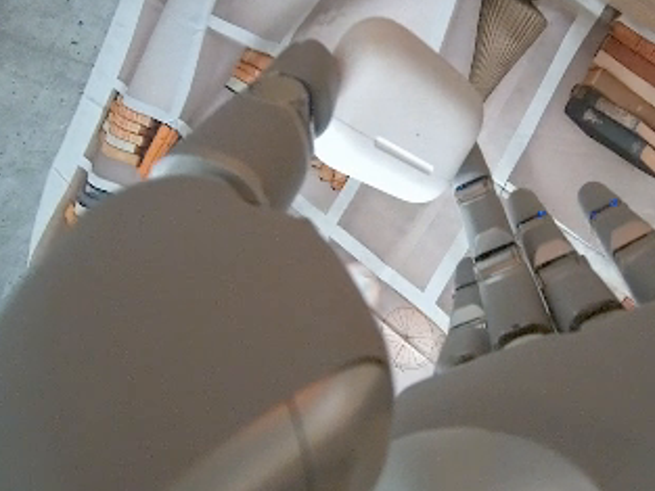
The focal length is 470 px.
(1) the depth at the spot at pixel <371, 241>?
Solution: about 56.1 cm
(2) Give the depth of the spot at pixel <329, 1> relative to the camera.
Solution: about 60.8 cm
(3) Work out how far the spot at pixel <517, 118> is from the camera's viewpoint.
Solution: about 46.8 cm
